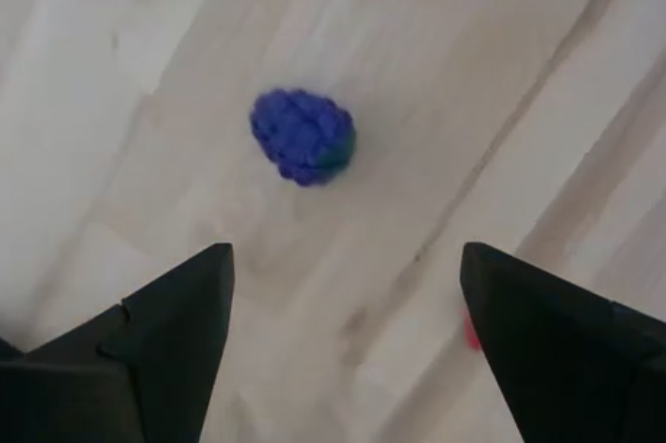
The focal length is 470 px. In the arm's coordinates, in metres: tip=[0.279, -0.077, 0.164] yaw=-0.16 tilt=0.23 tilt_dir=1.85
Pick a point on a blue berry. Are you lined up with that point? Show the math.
Blue berry: at (301, 137)
Going straight down, the gripper lands at: (354, 176)
Offset right in the image ≈ -0.027 m
Offset up in the image ≈ 0.025 m
Image right, in the arm's axes = (cos(yaw), sin(yaw)) = (cos(-0.16), sin(-0.16)) = (0.987, -0.159)
Image up, in the arm's axes = (-sin(yaw), cos(yaw)) = (0.159, 0.987)
Move = offset right · image right + offset up · image up = -0.027 · (0.987, -0.159) + 0.025 · (0.159, 0.987) = (-0.023, 0.029) m
Goal = tip + move = (0.279, -0.077) + (-0.023, 0.029) = (0.256, -0.048) m
Length of the move = √((-0.023)² + 0.029²) = 0.037 m
Lined up (within 0.02 m)? 0.037 ≥ 0.02, so no
